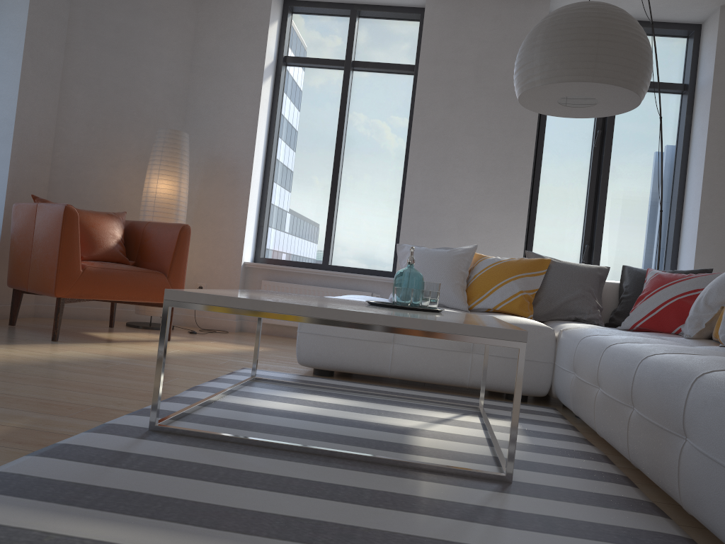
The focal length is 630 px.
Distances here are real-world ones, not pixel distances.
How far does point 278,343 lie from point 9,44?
2.82 m

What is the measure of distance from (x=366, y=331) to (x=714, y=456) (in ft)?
6.82

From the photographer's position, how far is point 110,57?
4986mm

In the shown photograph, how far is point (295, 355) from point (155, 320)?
1.74 meters

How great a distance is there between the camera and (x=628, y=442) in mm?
1961

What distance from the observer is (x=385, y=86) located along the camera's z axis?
18.6ft

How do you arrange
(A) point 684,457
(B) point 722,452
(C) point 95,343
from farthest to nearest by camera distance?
(C) point 95,343 > (A) point 684,457 > (B) point 722,452

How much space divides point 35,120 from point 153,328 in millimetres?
1728

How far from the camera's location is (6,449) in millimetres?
1624

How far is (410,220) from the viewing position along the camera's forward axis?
514 cm

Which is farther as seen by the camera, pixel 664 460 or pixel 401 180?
pixel 401 180

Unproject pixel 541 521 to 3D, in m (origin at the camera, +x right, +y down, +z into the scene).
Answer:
(0.43, 0.59, 1.49)

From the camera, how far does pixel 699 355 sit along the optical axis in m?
1.81

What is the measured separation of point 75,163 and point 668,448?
15.1 feet

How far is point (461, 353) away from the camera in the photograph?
3.25 meters

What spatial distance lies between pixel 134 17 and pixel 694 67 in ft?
15.2

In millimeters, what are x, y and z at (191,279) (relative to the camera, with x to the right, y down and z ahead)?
(-1454, 63, 5340)

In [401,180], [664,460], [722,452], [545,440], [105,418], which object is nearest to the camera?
[722,452]

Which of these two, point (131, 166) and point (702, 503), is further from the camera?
point (131, 166)

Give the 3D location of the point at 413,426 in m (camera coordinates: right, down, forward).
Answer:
(0.19, 0.58, 2.36)

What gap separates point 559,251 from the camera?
545cm

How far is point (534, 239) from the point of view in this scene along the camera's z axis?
5.48m

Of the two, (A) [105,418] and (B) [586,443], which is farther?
(B) [586,443]
